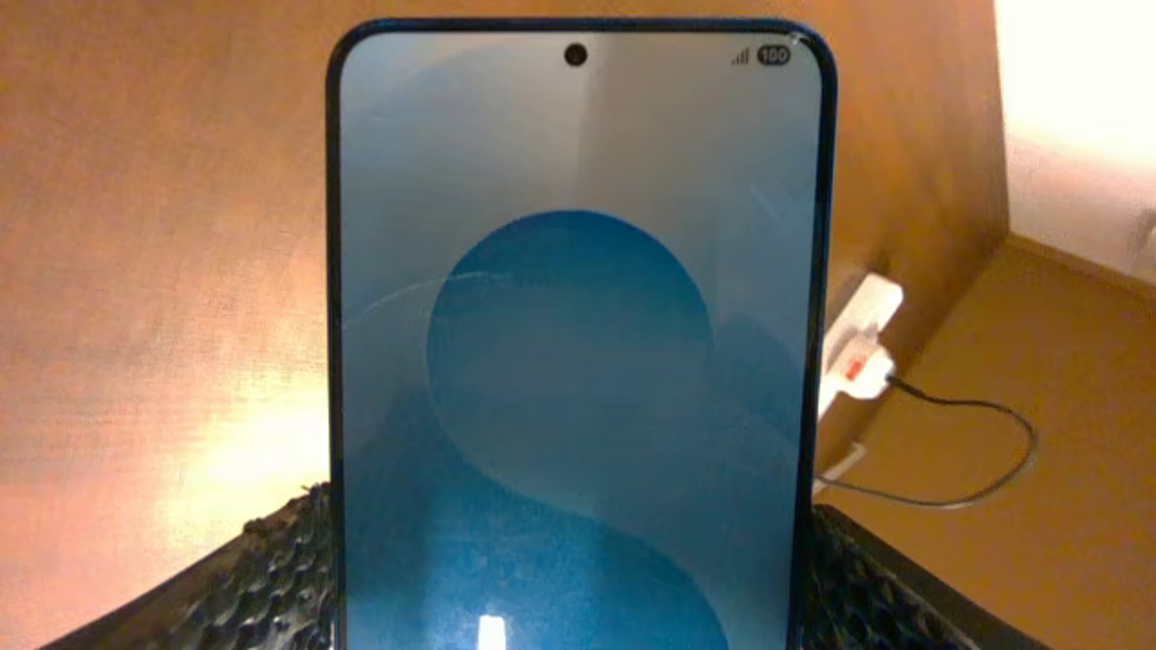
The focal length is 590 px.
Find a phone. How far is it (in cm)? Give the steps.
Position in the image: (580, 161)
Edges: (331, 334), (820, 334)
Size in pixels = 820 - 331 = 489 px
True size: about 7.6 cm
Distance = focal length * true size / size in pixels = 590 * 7.6 / 489 = 9.2 cm
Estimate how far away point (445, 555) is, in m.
0.096
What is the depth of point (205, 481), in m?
0.211
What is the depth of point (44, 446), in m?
0.173
